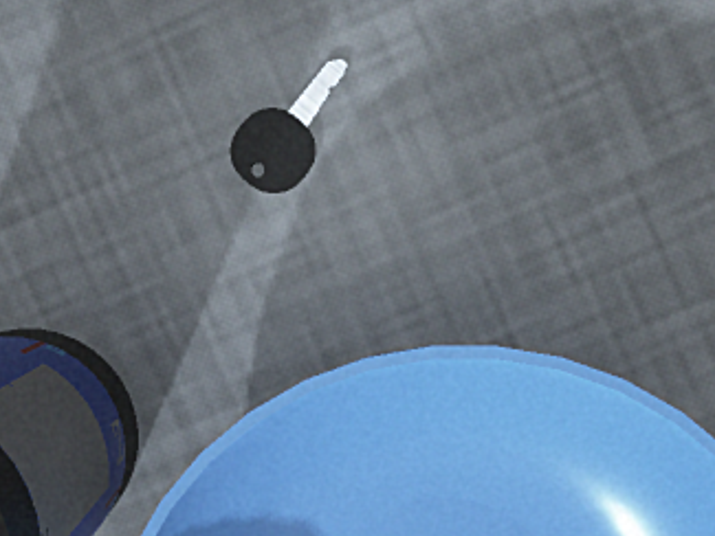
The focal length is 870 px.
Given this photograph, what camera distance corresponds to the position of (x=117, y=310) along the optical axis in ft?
0.831

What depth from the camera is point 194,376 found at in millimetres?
255

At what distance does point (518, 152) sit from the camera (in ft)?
0.820

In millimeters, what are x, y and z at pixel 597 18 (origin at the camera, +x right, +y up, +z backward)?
(68, 71, -247)

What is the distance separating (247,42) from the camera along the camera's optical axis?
24.6 cm

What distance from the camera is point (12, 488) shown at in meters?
0.170

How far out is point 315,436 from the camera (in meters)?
0.239

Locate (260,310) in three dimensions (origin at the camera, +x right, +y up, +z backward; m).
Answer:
(-0.028, -0.012, -0.254)

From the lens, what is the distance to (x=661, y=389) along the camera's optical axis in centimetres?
25.6

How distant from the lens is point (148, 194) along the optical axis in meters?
0.250
